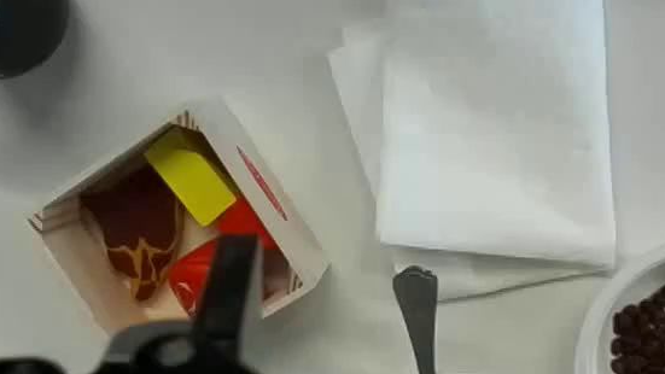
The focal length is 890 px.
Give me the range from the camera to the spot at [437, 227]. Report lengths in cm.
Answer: Approximately 55.2 cm.
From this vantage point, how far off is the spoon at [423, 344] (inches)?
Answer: It's roughly 21.9 in from the lens.
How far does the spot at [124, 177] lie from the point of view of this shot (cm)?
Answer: I'd say 57.9 cm.
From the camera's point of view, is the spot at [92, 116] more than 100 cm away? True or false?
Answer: false
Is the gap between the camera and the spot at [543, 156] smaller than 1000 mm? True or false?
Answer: true
